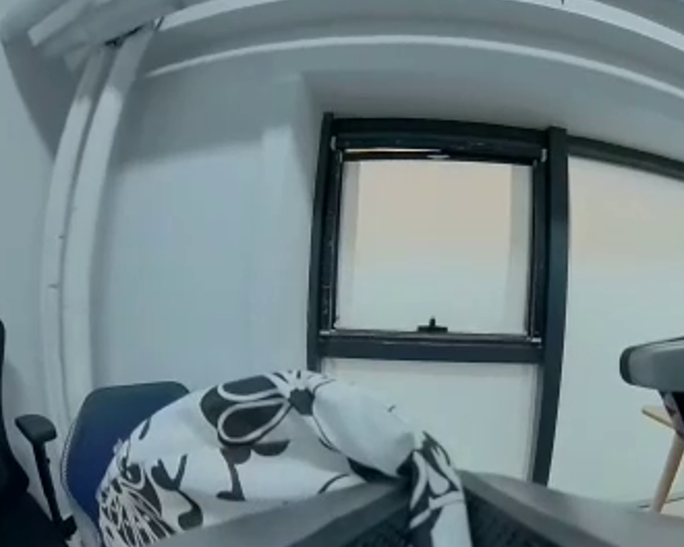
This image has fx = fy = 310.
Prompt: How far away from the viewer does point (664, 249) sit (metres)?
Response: 0.85 metres

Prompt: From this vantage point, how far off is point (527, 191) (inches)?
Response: 42 inches

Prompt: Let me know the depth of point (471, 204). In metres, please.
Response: 1.14 metres

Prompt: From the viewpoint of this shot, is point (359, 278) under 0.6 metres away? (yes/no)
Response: No

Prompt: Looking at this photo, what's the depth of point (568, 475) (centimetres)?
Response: 87 centimetres

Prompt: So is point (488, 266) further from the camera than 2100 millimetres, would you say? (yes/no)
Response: No

